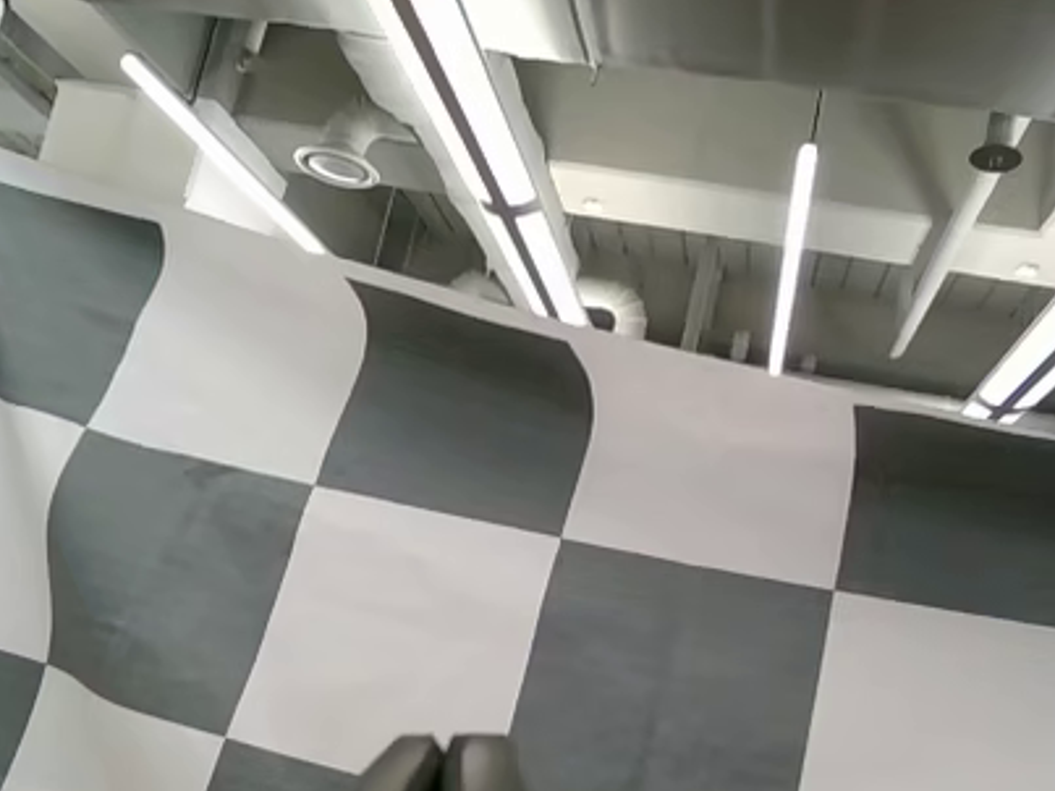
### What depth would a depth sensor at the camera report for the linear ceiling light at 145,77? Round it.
131 inches

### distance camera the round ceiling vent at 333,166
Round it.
147 inches

